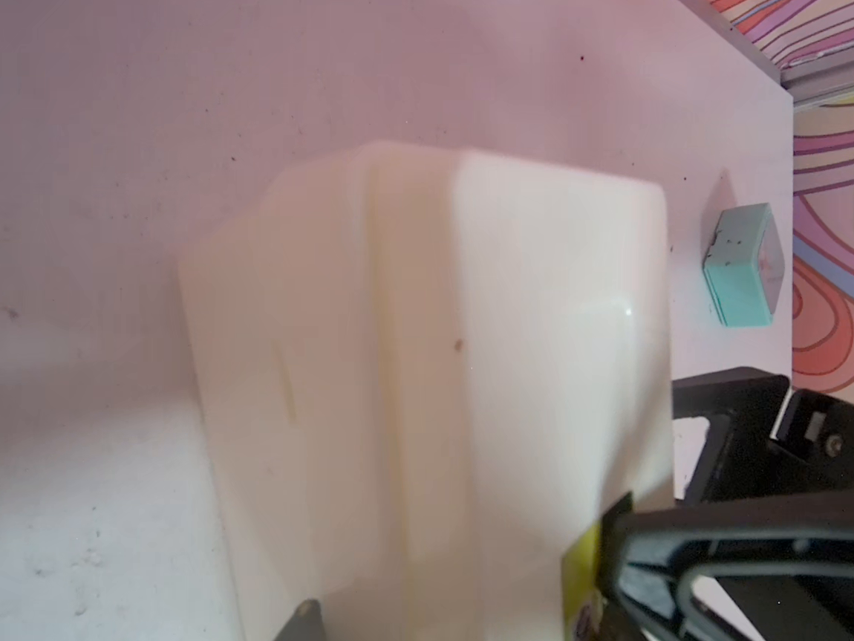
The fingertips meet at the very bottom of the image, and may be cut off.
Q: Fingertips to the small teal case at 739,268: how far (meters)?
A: 0.311 meters
